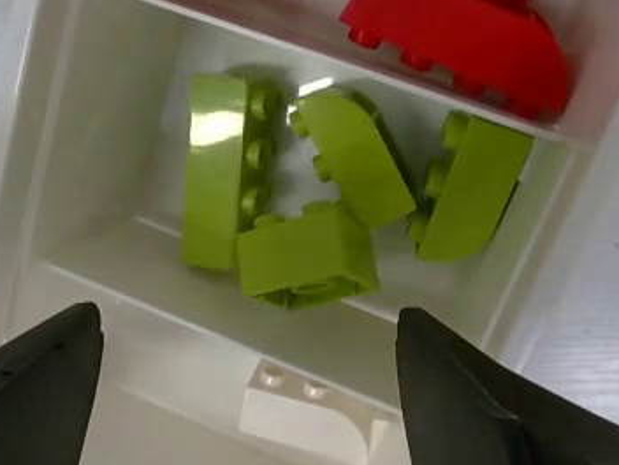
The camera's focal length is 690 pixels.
straight-line distance the surface at (48, 80) to the surface at (424, 169) (inches) = 4.8
the surface at (27, 407) depth estimate (inches) = 4.2
distant one of the surface at (159, 92), the surface at (48, 80) = surface at (159, 92)
estimated depth of the surface at (361, 148) (inches) = 8.4
the surface at (424, 169) observed depth (inches) = 9.1
